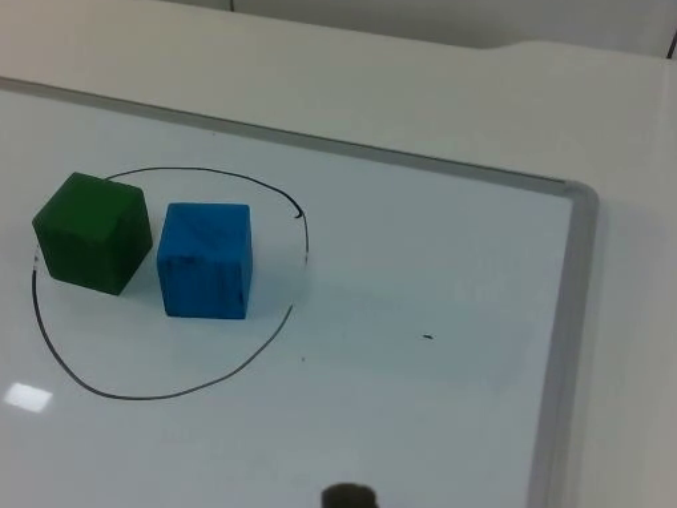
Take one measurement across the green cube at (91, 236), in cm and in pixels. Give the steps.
Actual size: about 6.6 cm
Opposite edges: (78, 285), (106, 181)
Apparent size = sqrt((106 - 78)^2 + (285 - 181)^2) = 108 px
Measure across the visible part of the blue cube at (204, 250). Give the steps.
Actual size: about 6.7 cm
Opposite edges: (204, 204), (204, 317)
Apparent size = 317 - 204 = 113 px
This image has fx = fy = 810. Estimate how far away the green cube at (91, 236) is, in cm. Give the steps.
Distance from the camera = focal length * actual size / apparent size = 810 * 6.6 / 108 = 49.5 cm
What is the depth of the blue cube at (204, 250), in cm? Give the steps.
Distance from the camera = focal length * actual size / apparent size = 810 * 6.7 / 113 = 48.0 cm
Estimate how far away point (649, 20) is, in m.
0.685
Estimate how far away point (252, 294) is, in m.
0.507
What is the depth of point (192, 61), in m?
0.692
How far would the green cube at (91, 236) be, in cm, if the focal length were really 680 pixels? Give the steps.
Distance from the camera = focal length * actual size / apparent size = 680 * 6.6 / 108 = 41.6 cm
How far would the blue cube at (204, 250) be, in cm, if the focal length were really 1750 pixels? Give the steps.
Distance from the camera = focal length * actual size / apparent size = 1750 * 6.7 / 113 = 103.8 cm
